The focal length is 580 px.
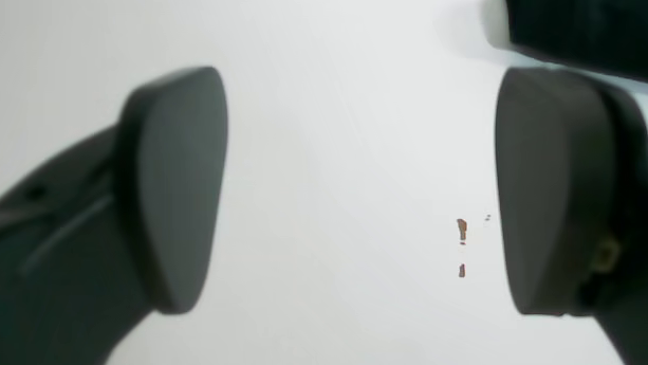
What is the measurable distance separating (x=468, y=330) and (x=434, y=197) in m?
0.05

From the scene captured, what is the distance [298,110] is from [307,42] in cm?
3.7

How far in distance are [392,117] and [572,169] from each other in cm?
17.3

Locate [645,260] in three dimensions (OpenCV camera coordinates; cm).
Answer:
(4.4, 1.1, 7.6)

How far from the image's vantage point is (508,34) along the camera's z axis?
25.0cm

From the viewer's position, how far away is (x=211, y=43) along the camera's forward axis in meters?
0.28

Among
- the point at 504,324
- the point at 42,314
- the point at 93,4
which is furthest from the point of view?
the point at 93,4

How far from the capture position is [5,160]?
0.889 ft

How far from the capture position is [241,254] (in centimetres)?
23.3

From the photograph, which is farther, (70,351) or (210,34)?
(210,34)

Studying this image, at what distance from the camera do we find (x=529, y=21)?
24.4 centimetres

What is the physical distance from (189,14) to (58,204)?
22.9 centimetres

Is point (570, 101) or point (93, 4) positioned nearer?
point (570, 101)

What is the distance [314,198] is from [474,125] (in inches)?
2.91

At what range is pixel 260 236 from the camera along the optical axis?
23.5cm

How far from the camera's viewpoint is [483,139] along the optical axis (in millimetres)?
235

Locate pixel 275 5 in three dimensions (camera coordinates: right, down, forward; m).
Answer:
(-0.023, -0.087, 0.281)

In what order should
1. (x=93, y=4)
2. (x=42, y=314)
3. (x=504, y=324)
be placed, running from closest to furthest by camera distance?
(x=42, y=314), (x=504, y=324), (x=93, y=4)

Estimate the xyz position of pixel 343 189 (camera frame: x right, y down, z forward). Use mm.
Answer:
(9, 3, 236)

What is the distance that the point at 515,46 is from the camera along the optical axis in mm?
249

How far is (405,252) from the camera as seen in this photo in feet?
0.73
